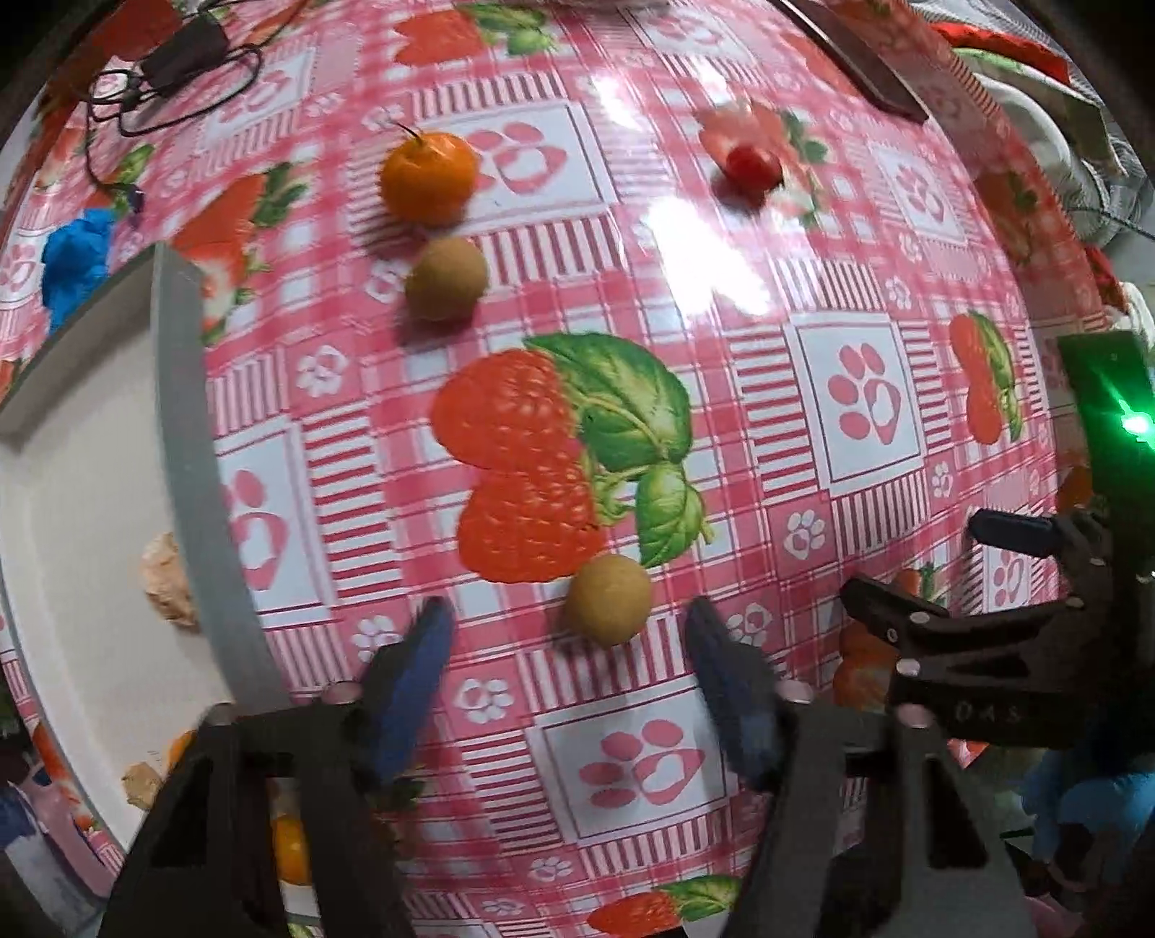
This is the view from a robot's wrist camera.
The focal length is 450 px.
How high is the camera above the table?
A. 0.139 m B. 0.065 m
A. 0.139 m

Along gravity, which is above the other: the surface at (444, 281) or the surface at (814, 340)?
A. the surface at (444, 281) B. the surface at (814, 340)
A. the surface at (444, 281)

